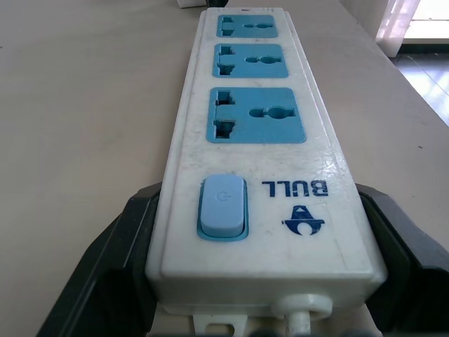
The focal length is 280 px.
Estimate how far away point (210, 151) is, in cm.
8.7
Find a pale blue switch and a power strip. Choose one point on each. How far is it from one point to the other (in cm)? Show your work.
Pale blue switch: at (222, 217), depth ≈ 6.7 cm
Power strip: at (262, 233), depth ≈ 6.7 cm
Offset in the image plane ≈ 1.1 cm
Depth offset = 6.7 − 6.7 = 0.0 cm
Straight-line distance = √(offset in the image plane² + depth offset²) = √(1.1² + 0.0²) = 1.1 cm
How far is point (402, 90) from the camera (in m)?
0.168
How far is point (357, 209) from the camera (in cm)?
7.2
